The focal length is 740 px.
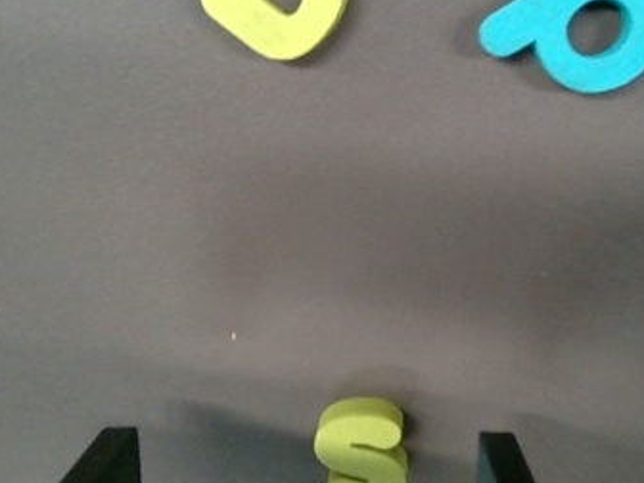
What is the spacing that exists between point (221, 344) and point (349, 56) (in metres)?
0.071

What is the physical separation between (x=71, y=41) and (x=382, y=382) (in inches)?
3.95

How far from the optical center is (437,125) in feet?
0.494

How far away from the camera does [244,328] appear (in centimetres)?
17.1

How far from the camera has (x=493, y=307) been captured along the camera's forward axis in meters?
0.160

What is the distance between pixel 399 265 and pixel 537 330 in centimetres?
3.3

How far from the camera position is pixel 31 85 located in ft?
0.528

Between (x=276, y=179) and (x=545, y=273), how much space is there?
6.1 cm

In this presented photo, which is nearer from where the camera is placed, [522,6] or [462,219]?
[522,6]

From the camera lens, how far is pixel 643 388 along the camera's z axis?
161 millimetres

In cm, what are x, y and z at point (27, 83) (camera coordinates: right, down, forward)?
(-6.3, -3.4, 16.1)

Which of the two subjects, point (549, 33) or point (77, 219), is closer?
point (549, 33)

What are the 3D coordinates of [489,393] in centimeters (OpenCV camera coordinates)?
(3.8, 3.4, 16.7)

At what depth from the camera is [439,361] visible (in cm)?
16.6

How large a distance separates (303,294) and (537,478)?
6.9 cm

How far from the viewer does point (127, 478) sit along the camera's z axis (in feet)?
0.502

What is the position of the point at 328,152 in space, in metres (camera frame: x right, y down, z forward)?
(0.002, -0.019, 0.156)

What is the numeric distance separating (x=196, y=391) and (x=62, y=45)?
0.083 m

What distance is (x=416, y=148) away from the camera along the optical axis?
0.153 meters

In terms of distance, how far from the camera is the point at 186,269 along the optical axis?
0.552 feet

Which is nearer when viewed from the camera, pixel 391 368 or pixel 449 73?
pixel 449 73
